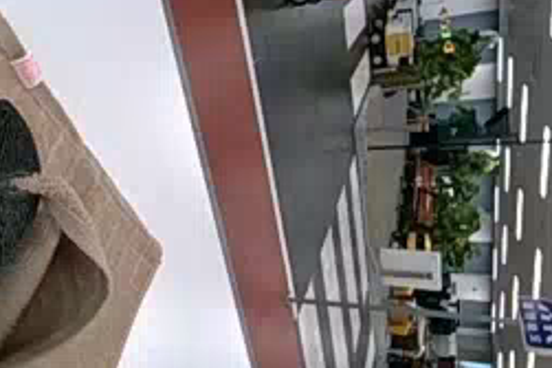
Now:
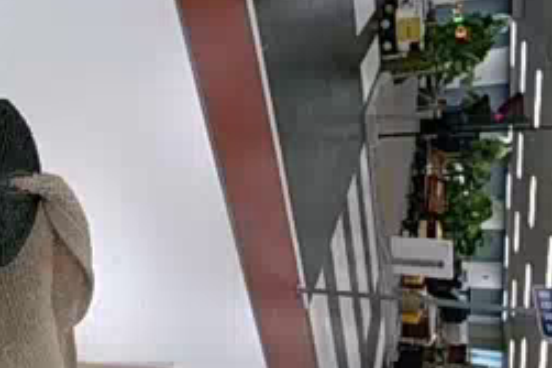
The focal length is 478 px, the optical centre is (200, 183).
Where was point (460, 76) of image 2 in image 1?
[448, 90]
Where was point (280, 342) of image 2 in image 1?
[269, 352]
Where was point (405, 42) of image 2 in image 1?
[395, 57]
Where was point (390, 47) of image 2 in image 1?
[380, 61]
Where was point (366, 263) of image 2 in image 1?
[355, 274]
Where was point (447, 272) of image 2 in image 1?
[436, 283]
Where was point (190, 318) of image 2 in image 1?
[178, 319]
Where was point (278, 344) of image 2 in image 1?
[267, 354]
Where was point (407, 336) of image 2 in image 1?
[396, 347]
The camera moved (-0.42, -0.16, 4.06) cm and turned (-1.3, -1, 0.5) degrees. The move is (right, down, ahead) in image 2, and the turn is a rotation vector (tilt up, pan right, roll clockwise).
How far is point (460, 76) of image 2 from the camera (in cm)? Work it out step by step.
Same point in image 1: (448, 90)
Lens distortion: small
Corrected for the turn = (448, 90) rotated by (1.3, 1, -0.5) degrees = (459, 76)
Disparity in x = 459 - 460 = -1 px, too small to triangulate
Estimated depth: about 847.9 cm
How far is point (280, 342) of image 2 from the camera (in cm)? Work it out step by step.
Same point in image 1: (269, 352)
Lens distortion: small
Corrected for the turn = (269, 352) rotated by (1.3, 1, -0.5) degrees = (278, 340)
Disparity in x = 278 - 280 = -2 px, too small to triangulate
Estimated depth: about 332.8 cm
